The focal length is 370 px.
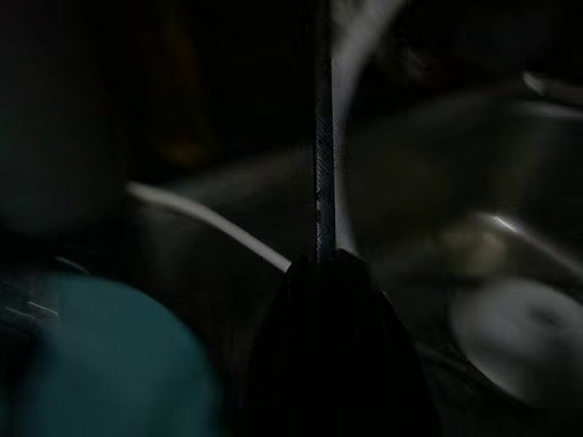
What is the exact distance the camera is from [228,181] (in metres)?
0.335

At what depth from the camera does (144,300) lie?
0.198 meters

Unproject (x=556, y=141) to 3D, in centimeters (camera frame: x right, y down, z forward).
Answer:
(32.9, -9.3, 44.9)

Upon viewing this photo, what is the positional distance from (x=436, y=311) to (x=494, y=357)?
3.11 inches

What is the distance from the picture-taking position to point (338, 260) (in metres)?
0.098

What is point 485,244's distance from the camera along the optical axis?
0.523 meters

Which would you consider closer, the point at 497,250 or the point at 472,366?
the point at 472,366

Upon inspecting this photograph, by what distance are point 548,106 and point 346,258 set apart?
0.478 metres

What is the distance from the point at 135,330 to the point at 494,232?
1.676ft

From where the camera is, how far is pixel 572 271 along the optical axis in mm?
482

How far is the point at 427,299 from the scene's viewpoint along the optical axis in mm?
478

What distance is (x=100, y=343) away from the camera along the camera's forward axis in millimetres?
189

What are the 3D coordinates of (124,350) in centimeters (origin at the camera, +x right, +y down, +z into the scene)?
(-8.3, 6.7, 18.6)

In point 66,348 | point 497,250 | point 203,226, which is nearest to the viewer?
point 66,348

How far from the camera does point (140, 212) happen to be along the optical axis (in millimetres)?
295

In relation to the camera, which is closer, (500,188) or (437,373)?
(437,373)

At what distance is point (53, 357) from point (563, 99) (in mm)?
558

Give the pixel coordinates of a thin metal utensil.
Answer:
(322, 154)
